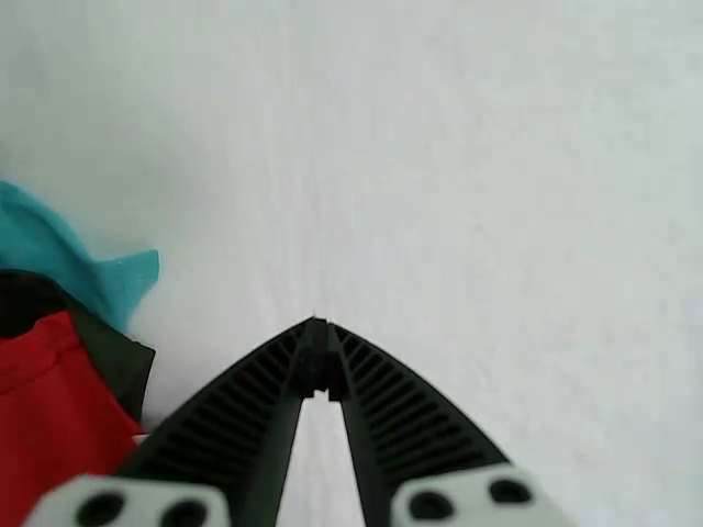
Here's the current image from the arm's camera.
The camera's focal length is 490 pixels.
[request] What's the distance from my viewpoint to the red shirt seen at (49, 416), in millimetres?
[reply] 210mm
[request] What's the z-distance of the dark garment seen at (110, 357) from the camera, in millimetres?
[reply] 219mm
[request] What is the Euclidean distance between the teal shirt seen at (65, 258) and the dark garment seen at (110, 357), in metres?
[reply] 0.047m
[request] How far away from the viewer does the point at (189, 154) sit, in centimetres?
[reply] 21.5cm
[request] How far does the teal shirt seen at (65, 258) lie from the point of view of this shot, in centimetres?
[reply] 21.6cm
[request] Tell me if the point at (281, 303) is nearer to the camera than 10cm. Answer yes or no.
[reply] no
